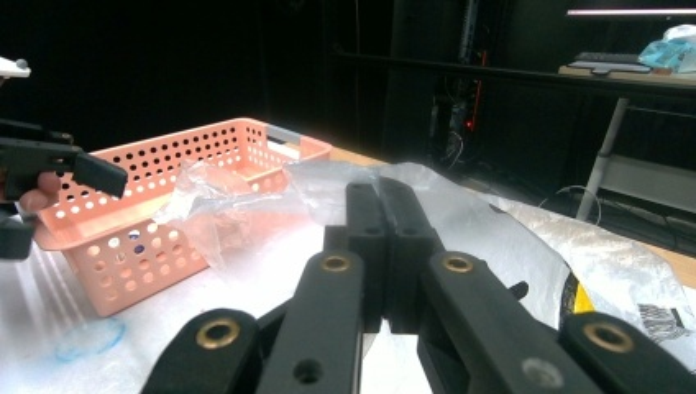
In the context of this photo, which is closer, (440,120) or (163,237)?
(163,237)

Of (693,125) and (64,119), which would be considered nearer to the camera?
(64,119)

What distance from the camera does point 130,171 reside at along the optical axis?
0.458 metres

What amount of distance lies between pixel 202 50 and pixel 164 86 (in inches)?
7.26

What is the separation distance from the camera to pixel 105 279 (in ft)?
0.950

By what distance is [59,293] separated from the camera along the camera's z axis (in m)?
0.333

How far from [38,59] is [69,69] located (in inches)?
2.50

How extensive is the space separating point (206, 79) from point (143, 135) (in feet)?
0.950

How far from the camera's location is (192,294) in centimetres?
32.8

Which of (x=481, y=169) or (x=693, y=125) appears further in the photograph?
(x=481, y=169)

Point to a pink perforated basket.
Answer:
(148,229)

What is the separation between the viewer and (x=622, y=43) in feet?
4.584

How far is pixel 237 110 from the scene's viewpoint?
1.401 m

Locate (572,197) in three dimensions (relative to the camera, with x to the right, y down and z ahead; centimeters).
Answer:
(98.6, -0.2, 154.8)

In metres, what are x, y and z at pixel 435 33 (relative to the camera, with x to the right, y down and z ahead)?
(0.389, -0.716, 1.544)

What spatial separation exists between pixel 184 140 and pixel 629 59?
127.4 centimetres

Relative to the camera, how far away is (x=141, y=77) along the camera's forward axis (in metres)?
1.076

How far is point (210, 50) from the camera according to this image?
1233 mm

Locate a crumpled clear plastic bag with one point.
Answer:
(468, 222)
